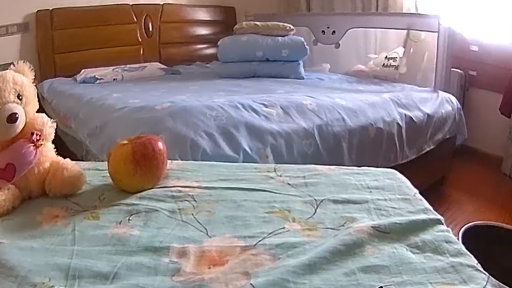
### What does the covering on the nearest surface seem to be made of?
Fabric, probably cotton

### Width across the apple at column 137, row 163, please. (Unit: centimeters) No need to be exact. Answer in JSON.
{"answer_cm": 9}

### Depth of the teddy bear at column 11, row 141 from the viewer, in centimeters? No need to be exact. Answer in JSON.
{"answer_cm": 42}

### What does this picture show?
It shows a bedroom with a teddy bear and an apple on a flowered cloth in front of a large bed.

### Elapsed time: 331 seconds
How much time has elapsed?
331 seconds have elapsed.

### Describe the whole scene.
This is a bedroom with a large bed covered in a light blue sheet, with folded bedding stacked on it. In front is a surface draped in a pale green floral cloth, holding a teddy bear and a red and yellow apple. Bright light comes from the right, where part of a wooden floor and a round dark container can be seen.

